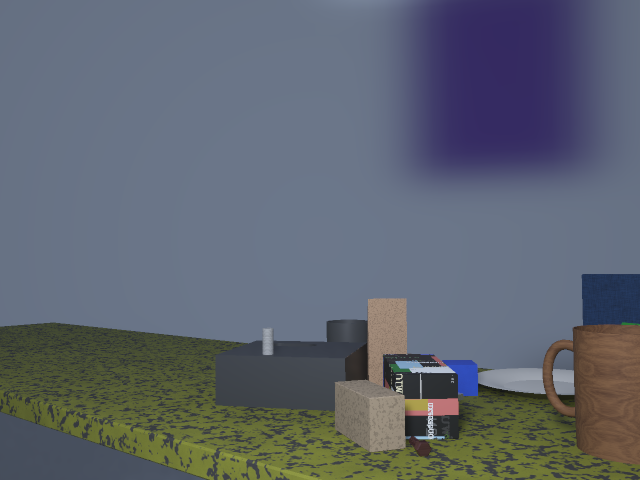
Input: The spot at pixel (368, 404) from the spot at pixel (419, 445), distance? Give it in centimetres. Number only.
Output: 5.7
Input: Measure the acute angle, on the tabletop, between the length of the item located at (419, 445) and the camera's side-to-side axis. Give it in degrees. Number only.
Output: 78
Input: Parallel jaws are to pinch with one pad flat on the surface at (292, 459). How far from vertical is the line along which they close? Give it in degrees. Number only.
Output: 0
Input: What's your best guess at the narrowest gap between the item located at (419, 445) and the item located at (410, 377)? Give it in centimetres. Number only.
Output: 2.5
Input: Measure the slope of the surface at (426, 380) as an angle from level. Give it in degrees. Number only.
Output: 89
